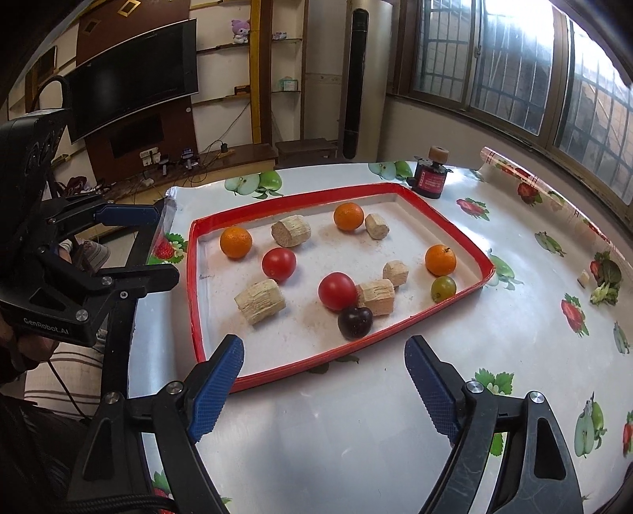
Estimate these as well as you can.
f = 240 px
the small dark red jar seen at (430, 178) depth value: 14.3 inches
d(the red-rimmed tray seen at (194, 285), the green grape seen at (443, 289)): 9.1 inches
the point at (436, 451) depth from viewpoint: 5.0 inches
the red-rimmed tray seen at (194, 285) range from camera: 7.9 inches
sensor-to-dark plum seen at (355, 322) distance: 7.1 inches
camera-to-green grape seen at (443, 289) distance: 8.3 inches
